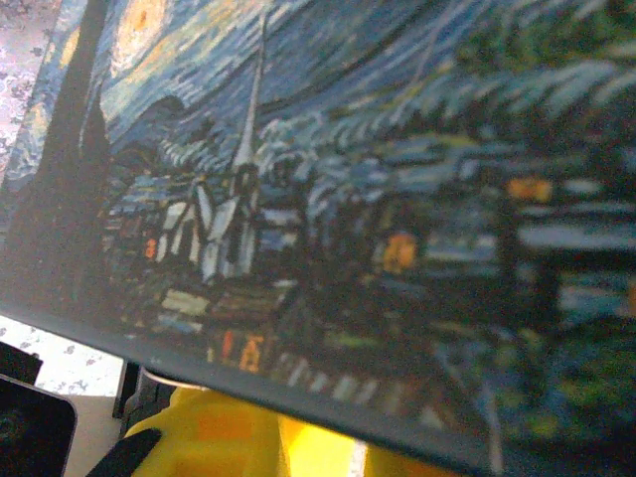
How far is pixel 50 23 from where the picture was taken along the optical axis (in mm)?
522

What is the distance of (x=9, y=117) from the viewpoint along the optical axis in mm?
497

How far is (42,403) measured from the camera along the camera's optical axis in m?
0.12

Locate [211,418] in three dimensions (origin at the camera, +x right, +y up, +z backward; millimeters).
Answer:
(-19, -31, -67)

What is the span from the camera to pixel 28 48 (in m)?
0.51

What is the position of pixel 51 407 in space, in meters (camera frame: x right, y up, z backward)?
(-0.087, -0.055, -0.125)

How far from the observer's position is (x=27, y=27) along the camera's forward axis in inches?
19.93

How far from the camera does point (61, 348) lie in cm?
54.7

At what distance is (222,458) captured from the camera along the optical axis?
0.06 metres

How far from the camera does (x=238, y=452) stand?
59mm

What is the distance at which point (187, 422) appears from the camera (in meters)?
0.07

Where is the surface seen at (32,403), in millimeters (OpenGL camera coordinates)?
(-89, -51, -120)
